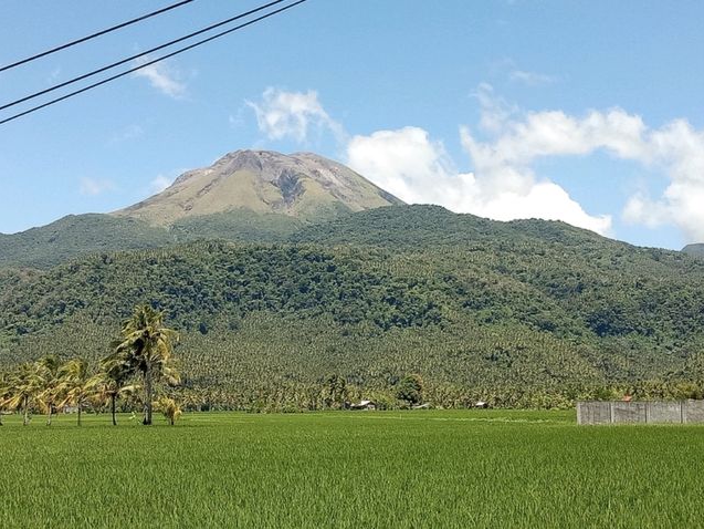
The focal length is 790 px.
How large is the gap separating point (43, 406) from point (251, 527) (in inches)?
2567

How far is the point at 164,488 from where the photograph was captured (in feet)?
62.8

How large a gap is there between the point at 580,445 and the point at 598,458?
6.28 meters

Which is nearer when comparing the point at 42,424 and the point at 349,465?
the point at 349,465

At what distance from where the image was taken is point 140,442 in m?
37.0

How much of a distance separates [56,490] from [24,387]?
61.1 metres

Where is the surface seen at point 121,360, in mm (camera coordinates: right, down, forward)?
(-17790, 7364, 61175)

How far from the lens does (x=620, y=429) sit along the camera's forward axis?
45573 mm

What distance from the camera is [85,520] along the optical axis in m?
14.6

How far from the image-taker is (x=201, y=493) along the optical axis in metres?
18.4

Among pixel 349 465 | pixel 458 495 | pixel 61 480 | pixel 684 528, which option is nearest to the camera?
pixel 684 528

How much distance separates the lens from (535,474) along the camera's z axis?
852 inches

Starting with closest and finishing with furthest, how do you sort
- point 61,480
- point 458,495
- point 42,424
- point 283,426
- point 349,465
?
point 458,495 < point 61,480 < point 349,465 < point 283,426 < point 42,424

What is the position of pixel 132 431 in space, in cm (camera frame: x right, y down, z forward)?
(-1384, 1047, 4999)

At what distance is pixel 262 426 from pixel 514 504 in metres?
44.1

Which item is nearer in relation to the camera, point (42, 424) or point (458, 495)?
point (458, 495)

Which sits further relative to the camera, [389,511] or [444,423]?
[444,423]

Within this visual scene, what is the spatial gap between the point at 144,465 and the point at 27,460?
5.29 meters

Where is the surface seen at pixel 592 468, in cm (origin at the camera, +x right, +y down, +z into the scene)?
(698, 591, 2304)

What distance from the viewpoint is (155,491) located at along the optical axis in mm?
18559

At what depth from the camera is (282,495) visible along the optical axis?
17.8m

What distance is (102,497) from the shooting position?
58.5ft

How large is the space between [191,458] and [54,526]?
45.0 ft
